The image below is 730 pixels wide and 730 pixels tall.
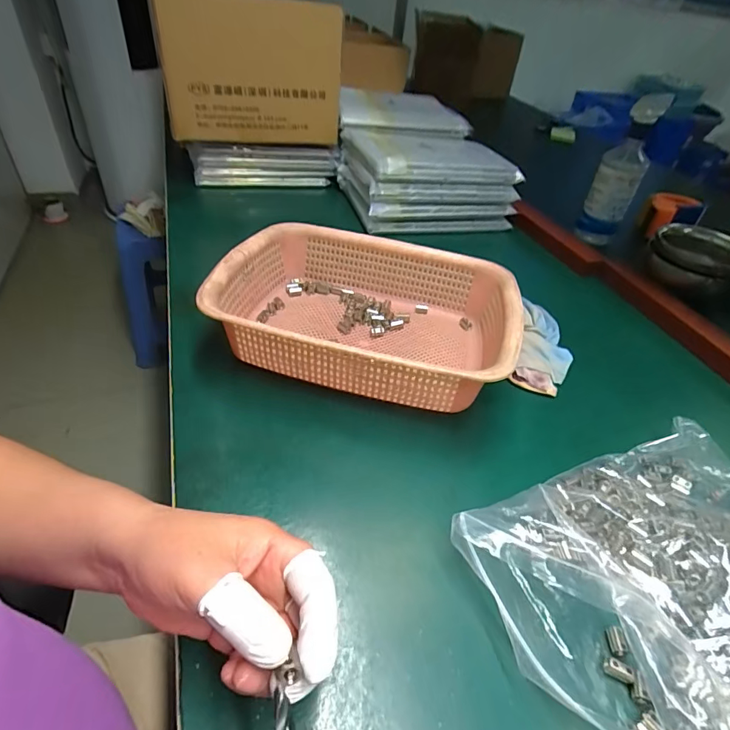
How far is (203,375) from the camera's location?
439 mm

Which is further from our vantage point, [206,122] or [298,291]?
[206,122]

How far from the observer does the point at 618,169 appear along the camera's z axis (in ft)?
2.23

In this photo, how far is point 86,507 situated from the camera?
0.805 feet

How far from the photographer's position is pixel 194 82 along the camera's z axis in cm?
72.7

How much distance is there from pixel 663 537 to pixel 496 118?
56.66 inches

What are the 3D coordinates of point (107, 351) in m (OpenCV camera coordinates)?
(-1.368, -0.069, 2.328)

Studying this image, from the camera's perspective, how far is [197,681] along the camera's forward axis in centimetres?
24.3

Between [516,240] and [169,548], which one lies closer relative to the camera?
[169,548]

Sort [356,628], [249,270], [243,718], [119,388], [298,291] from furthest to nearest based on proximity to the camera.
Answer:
[119,388], [298,291], [249,270], [356,628], [243,718]

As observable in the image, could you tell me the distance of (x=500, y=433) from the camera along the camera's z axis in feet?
1.34

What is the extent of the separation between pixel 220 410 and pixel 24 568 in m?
0.18

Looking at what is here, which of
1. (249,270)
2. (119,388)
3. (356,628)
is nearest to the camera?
(356,628)

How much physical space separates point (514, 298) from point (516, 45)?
4.437 feet

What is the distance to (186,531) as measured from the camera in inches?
8.57

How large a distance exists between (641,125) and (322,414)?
2.129 feet

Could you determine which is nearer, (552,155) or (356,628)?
(356,628)

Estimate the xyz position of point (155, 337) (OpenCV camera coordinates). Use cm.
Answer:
(-76.3, -10.1, 159.7)

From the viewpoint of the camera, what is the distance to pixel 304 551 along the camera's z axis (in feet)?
0.73

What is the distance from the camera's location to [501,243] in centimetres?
75.5

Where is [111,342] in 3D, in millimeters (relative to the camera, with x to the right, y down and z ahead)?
(-1339, -117, 2312)

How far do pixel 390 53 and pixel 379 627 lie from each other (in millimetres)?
1023

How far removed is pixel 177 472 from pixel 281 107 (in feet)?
1.95
